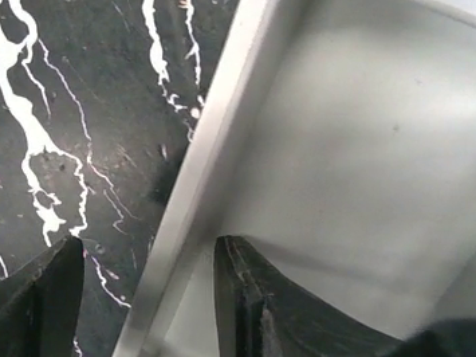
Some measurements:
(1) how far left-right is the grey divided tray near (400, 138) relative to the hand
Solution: 62 millimeters right, approximately.
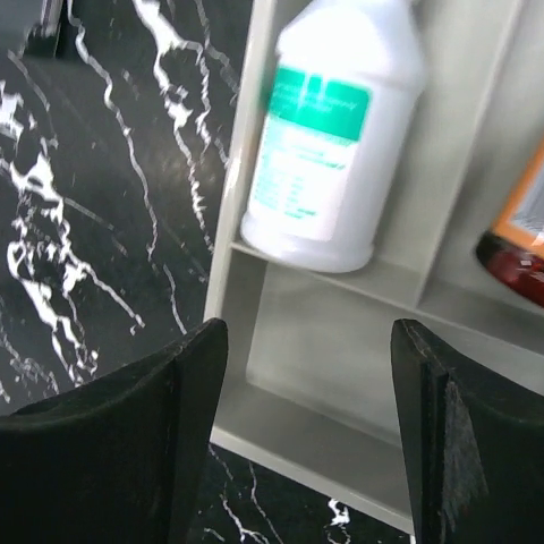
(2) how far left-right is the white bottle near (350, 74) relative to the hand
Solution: 13 millimeters right, approximately.
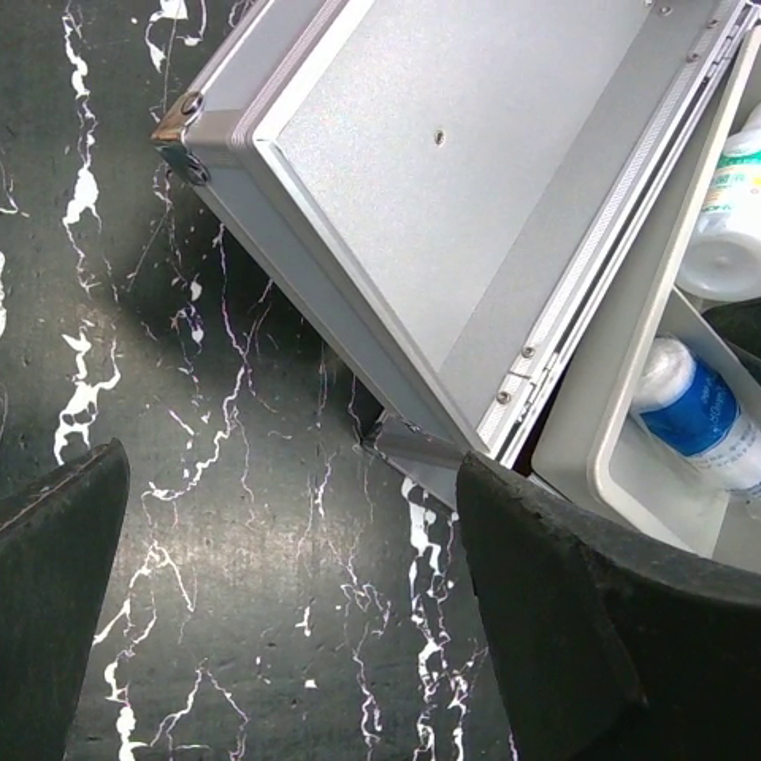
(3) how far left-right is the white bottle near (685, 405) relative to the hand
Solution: 159 millimeters right, approximately.
